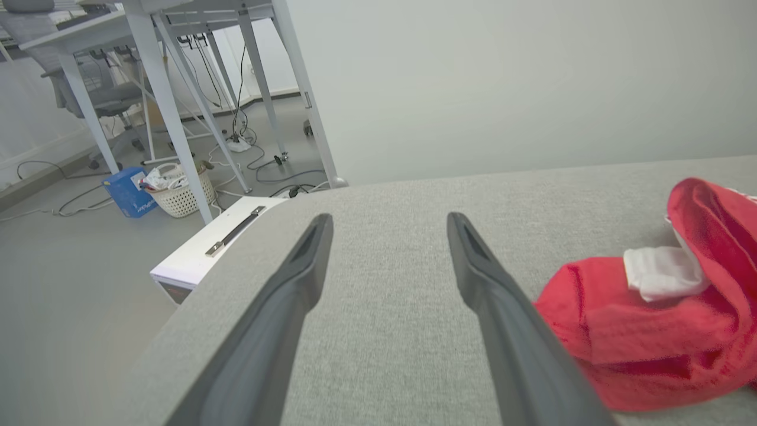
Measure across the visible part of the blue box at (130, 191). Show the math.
Physical span ≈ 20.8 cm
Endpoints: (120, 171), (143, 215)
Span in the image = √((143 − 120)² + (215 − 171)²) = 50 px
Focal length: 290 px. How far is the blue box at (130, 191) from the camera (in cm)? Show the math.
Depth = focal length × physical span ÷ span in the image = 290 × 20.8 ÷ 50 = 120.6 cm
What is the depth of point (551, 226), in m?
0.27
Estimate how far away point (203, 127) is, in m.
2.45
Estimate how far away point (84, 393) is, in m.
0.61
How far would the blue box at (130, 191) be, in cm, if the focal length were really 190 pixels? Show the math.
Depth = focal length × physical span ÷ span in the image = 190 × 20.8 ÷ 50 = 79.0 cm
